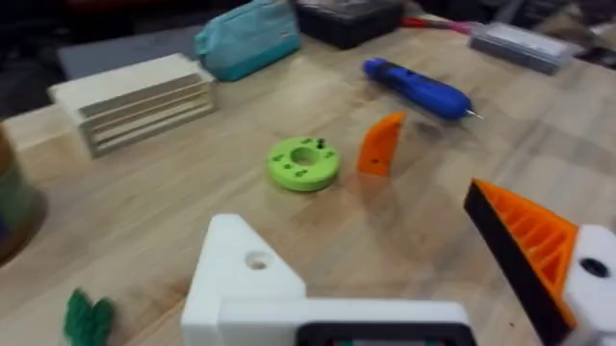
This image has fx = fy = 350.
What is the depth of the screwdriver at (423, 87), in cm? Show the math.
Real span ≈ 4.4 cm
Edges: (415, 103), (429, 78)
Apparent span = √((429 - 415)² + (103 - 78)²) = 29 px
Depth = focal length · real span / apparent span = 350 · 4.4 / 29 = 53.1 cm
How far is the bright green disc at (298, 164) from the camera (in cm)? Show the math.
Real span ≈ 8.7 cm
Edges: (267, 164), (339, 164)
Apparent span = 339 - 267 = 72 px
Depth = focal length · real span / apparent span = 350 · 8.7 / 72 = 42.3 cm
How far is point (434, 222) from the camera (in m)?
0.393
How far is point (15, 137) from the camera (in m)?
0.465
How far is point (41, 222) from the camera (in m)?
0.365
